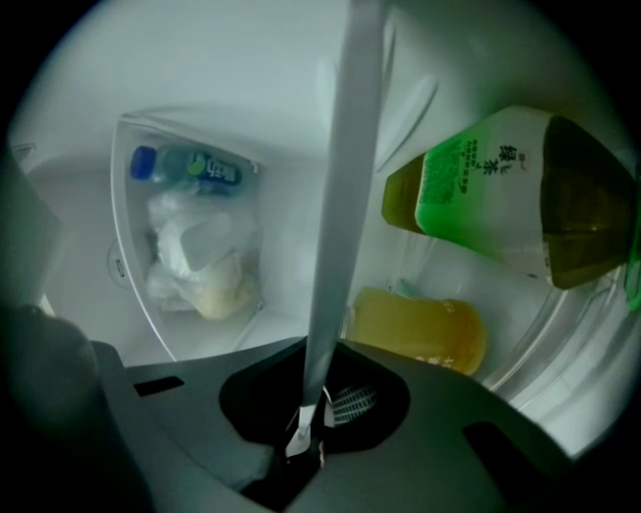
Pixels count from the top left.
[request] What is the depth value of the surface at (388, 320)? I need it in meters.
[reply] 0.122 m.
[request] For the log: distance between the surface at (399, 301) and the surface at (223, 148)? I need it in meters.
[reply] 0.319 m.
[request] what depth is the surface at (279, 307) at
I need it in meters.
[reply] 0.428 m.
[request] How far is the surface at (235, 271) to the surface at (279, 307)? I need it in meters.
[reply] 0.185 m.
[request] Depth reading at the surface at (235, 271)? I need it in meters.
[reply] 0.298 m.
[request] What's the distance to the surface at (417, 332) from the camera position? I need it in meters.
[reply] 0.112 m.
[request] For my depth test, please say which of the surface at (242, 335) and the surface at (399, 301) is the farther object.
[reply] The surface at (242, 335).
